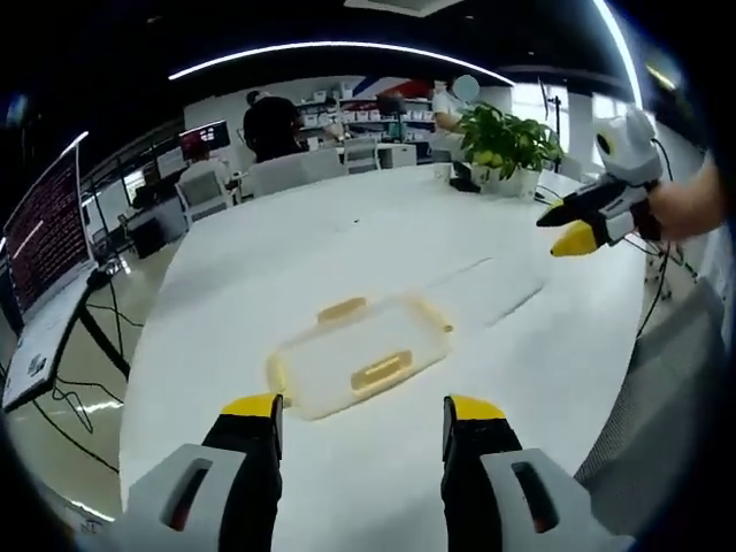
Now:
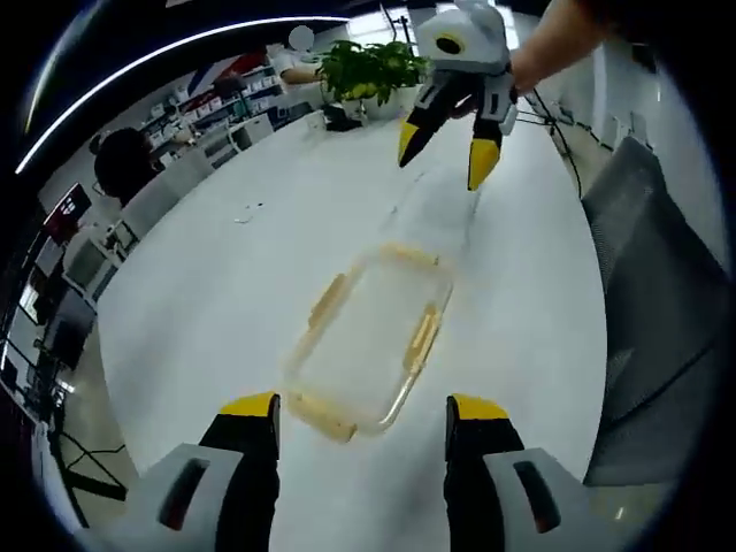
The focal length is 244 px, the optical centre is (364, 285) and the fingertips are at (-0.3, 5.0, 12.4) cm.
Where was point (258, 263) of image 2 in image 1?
[325, 263]
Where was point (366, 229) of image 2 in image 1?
[421, 277]
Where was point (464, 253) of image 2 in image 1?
[481, 332]
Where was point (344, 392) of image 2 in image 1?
[306, 378]
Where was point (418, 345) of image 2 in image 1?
[371, 374]
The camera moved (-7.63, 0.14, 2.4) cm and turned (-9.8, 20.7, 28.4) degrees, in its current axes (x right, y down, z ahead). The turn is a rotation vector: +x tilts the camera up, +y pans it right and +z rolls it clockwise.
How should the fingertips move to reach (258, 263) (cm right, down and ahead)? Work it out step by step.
Match in image 1: (325, 263)
Lens distortion: too large to triangulate
Depth by eye ≈ 32.5 cm
Right of the camera ≈ -15.2 cm
Down from the camera ≈ -3.0 cm
Offset = (right, down, depth) − fingertips = (-15.2, -3.0, 32.5) − (-0.3, 5.0, 12.4) = (-14.9, -8.0, 20.1) cm
If I closed now, would that point be between the fingertips? no
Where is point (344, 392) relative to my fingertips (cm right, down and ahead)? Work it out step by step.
Match in image 1: (306, 378)
Lens distortion: small
Corrected for the turn = (306, 378) rotated by (9.8, -20.7, -28.4) degrees = (259, 382)
Disparity in x = 259 − 344 = -85 px
Pixels from centre = 259 − 364 = -105 px
Depth = (focal length × move right − pixels from centre × move ahead) / disparity = (244 × (-7.63) − (-105) × 2.4) / (-85) = (-1861.72 − (-252)) / (-85) = -1609.72 / (-85) = 18.9 cm
Right of the camera ≈ -1.7 cm
Down from the camera ≈ 8.9 cm
Offset = (right, down, depth) − fingertips = (-1.7, 8.9, 18.9) − (-0.3, 5.0, 12.4) = (-1.4, 3.9, 6.5) cm
If I closed now, would that point be between the fingertips? no
